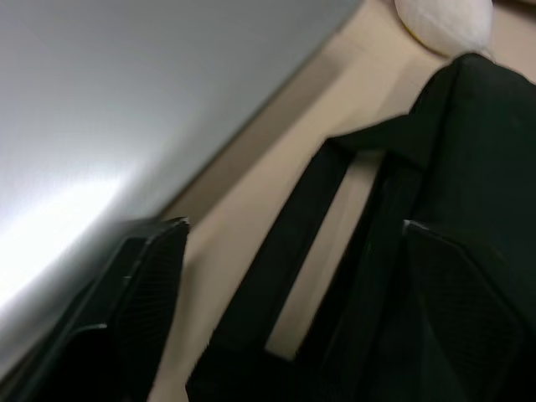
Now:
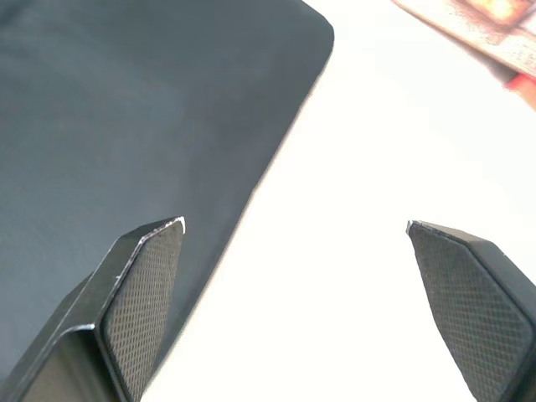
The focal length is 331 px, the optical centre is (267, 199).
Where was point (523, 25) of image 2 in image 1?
out of view
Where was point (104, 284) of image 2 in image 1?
on the gripper
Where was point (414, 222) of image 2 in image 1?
on the gripper
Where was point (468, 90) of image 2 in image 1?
out of view
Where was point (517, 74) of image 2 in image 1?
out of view
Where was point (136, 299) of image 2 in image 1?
on the gripper
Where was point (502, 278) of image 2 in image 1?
on the gripper
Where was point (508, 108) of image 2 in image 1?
out of view
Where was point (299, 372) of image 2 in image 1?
out of view
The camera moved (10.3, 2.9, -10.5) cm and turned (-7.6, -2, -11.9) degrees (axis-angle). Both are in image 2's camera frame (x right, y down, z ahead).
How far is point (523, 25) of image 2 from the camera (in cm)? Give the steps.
Match in image 1: out of view, so can't triangulate
Depth: about 37.5 cm
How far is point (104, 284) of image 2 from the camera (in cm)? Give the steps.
Match in image 1: it moves with the camera, so can't triangulate
Depth: about 6.4 cm
